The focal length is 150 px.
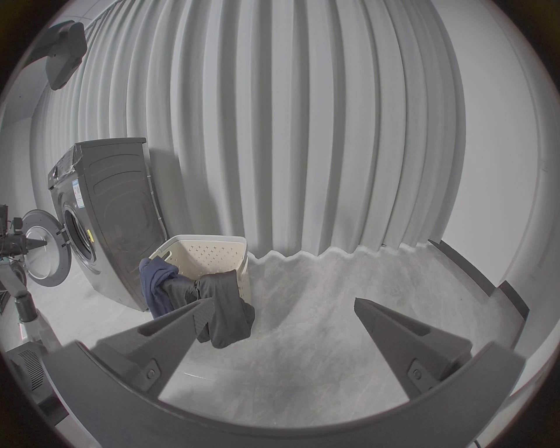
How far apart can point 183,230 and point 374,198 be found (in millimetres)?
1325

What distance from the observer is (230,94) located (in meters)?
0.623

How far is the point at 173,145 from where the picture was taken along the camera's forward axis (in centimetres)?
74.8

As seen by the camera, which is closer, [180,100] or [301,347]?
[301,347]

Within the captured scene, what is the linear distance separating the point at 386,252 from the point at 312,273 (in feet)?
2.187

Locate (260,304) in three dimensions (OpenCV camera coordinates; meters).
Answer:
(-0.102, 0.407, 0.702)

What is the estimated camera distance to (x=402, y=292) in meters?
0.694

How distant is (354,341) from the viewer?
497 mm

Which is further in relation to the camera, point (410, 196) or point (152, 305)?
point (410, 196)

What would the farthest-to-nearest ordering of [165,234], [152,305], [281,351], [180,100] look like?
[165,234] > [180,100] > [281,351] > [152,305]

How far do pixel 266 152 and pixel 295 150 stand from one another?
6.25 inches

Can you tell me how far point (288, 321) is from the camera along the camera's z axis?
2.024 feet

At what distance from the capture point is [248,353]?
0.475 m

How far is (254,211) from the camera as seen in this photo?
2.838 ft

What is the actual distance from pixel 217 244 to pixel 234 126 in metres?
0.619

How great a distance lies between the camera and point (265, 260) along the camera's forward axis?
3.372 feet

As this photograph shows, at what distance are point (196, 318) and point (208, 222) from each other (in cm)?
97.1

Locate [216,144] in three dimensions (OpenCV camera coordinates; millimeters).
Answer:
(-331, -413, 700)

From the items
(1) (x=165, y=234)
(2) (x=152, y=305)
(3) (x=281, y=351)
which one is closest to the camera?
(2) (x=152, y=305)

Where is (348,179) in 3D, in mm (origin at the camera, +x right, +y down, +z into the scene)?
(412, -268, 852)

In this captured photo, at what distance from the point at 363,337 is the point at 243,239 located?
67.3cm

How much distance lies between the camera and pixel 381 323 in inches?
2.69
